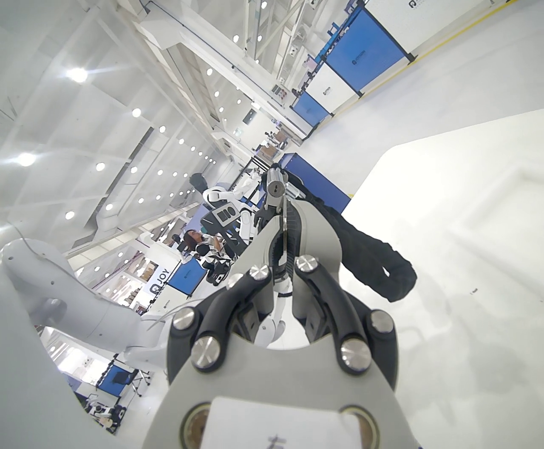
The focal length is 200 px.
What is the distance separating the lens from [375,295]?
41.7cm

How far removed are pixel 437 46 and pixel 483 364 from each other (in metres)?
3.611

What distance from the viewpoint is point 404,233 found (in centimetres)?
46.3

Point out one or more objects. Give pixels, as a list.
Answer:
- keyhole (275,187)

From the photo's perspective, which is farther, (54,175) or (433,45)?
(54,175)

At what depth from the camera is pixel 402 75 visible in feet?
9.433

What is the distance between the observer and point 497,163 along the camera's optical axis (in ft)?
1.213

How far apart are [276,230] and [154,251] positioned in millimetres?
6161

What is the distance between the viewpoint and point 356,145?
9.054 feet

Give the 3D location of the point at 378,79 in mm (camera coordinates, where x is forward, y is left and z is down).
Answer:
(3527, -1860, -2373)

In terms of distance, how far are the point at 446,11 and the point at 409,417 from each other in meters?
3.629

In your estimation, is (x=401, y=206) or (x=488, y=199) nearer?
(x=488, y=199)

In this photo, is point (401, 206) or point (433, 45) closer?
point (401, 206)

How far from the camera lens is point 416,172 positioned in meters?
0.552

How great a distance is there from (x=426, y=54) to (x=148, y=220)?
6776 mm

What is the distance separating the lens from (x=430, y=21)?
227.2 centimetres

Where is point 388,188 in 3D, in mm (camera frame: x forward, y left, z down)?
(618, -349, -79)

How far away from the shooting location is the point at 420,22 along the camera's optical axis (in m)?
2.331
